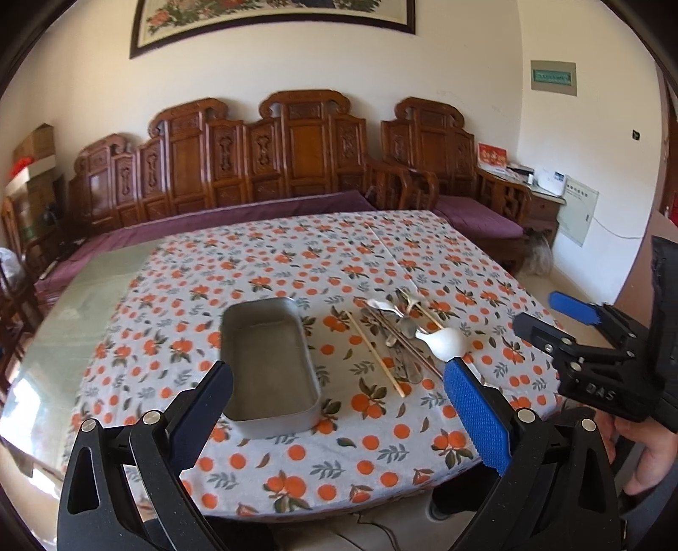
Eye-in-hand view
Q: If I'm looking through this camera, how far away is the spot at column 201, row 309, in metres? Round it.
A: About 0.46 metres.
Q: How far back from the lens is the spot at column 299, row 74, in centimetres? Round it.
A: I'd say 111 centimetres.
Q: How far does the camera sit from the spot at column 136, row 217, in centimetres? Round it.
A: It's roughly 121 centimetres from the lens.
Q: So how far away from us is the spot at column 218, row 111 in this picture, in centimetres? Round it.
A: Approximately 110 centimetres.
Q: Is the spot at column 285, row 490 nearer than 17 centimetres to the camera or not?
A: nope
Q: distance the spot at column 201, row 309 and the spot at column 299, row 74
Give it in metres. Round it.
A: About 1.43 metres.
